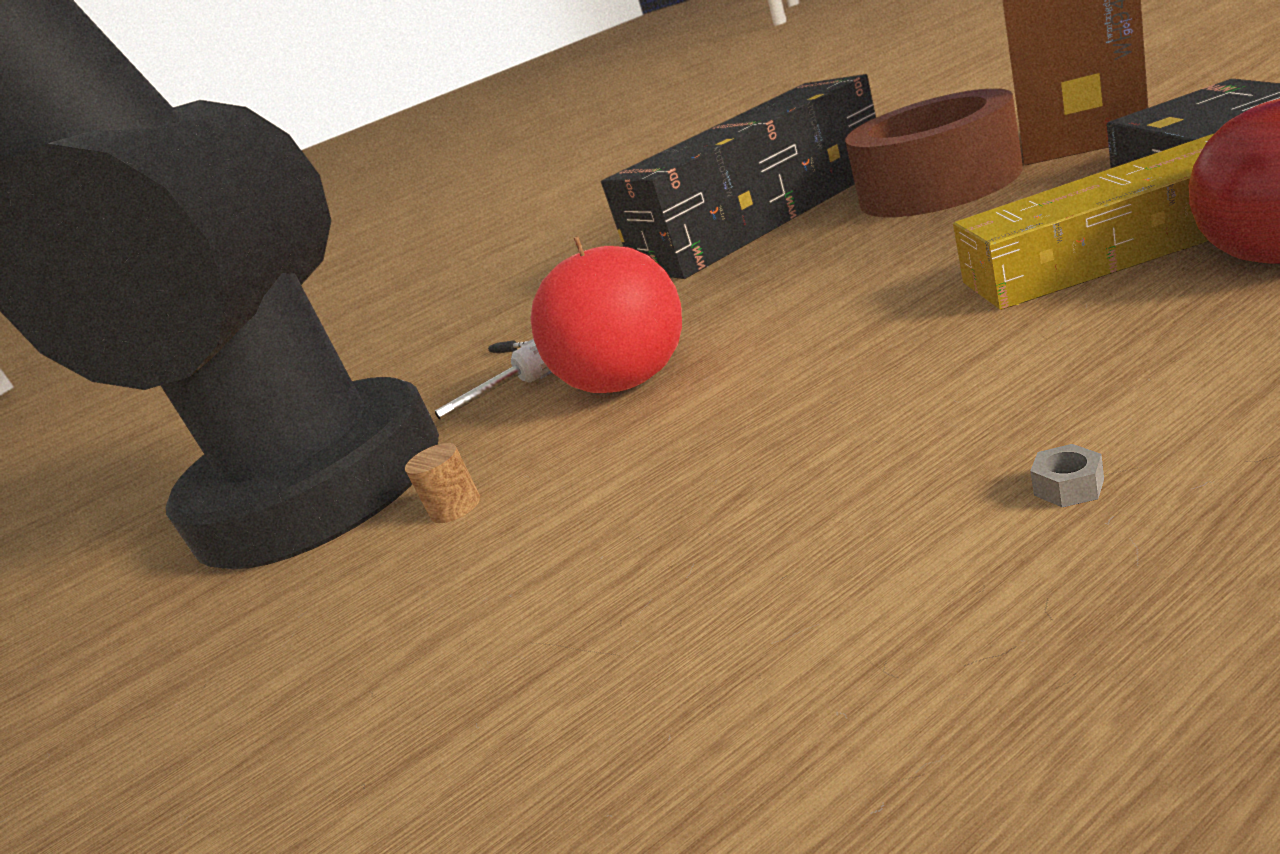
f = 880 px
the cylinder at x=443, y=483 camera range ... 404 mm
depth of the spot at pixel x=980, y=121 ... 540 mm
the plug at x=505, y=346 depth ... 595 mm
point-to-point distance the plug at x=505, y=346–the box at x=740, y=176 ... 203 mm
